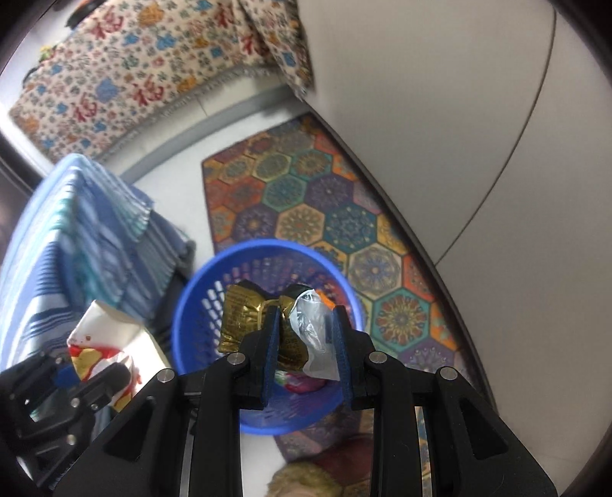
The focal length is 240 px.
depth order the point at column 463, row 276 vs the point at column 389, row 442 - farther: the point at column 463, row 276
measured distance the point at column 262, row 226 to the point at column 469, row 354: 61.0 cm
measured distance the point at column 314, row 298 to the point at column 389, row 442: 7.7 cm
camera depth of the point at column 314, row 298: 11.0 cm
depth diff the point at column 248, row 65 - the point at column 469, row 354: 19.7 cm
closer to camera (the point at column 269, row 96 vs the point at column 262, row 226): the point at column 262, row 226
Distance (the point at column 269, row 96, the point at column 463, row 276): 95.2 cm
